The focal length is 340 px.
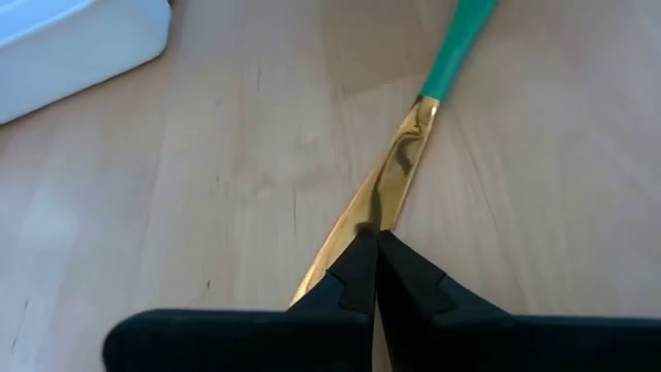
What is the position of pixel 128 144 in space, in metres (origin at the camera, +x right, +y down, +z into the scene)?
(-0.096, -0.021, 0.155)

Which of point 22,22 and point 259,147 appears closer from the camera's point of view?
point 259,147

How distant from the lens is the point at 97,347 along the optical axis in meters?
0.116

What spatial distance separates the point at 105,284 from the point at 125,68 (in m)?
0.114

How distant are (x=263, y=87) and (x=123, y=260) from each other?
88mm

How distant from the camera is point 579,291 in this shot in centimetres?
7.7

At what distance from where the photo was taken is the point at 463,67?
0.115 meters

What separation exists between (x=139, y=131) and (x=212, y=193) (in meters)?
0.061

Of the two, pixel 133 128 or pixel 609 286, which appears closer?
pixel 609 286

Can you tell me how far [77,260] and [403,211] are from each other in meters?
0.133

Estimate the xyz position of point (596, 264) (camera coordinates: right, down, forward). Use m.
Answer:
(0.062, 0.018, 0.078)

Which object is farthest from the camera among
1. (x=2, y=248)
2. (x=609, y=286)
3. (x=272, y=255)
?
(x=2, y=248)

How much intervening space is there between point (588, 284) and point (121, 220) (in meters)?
0.159

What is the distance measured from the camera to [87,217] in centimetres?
14.5

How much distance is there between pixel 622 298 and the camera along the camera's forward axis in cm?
7.4

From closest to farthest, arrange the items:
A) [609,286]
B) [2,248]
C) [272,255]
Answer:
[609,286] → [272,255] → [2,248]

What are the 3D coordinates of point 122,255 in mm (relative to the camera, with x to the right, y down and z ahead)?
(-82, 26, 129)

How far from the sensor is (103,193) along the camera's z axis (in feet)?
0.482

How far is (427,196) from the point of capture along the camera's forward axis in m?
0.102

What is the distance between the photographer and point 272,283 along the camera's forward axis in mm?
104

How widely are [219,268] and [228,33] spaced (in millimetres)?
114

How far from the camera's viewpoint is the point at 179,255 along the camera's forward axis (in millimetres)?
120

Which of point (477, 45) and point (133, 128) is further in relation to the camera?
point (133, 128)
